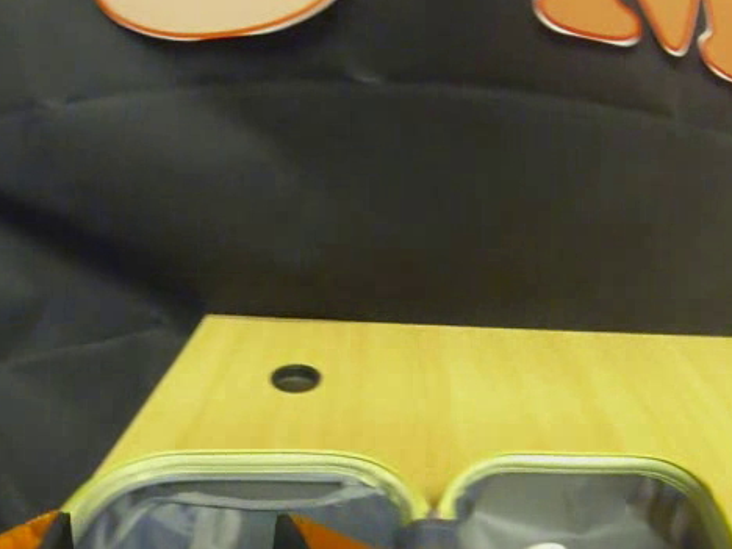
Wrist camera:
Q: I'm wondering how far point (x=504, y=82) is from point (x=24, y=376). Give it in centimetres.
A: Approx. 71.4 cm
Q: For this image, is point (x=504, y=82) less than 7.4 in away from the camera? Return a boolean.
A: False
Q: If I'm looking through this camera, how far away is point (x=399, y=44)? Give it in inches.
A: Approx. 17.0 in
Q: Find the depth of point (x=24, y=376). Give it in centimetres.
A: Approx. 53.8 cm
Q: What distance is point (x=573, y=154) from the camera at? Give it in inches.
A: Approx. 19.5 in
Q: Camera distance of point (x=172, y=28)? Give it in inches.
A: Approx. 15.8 in
